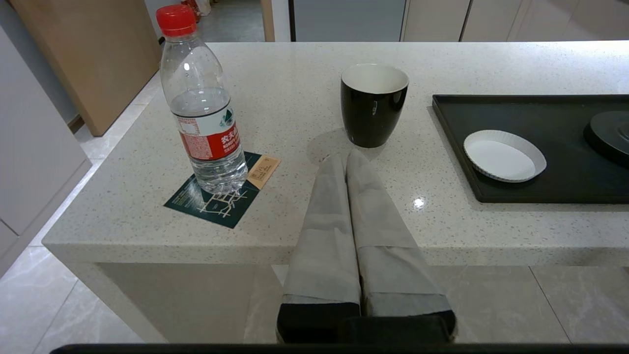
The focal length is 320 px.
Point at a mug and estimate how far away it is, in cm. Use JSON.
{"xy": [374, 82], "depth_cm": 47.9}
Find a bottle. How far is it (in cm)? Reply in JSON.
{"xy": [190, 70], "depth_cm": 30.2}
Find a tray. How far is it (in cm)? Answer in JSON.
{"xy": [582, 178], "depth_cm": 42.2}
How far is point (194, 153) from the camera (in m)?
0.36
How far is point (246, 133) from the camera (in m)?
0.51
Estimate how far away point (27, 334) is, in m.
1.12
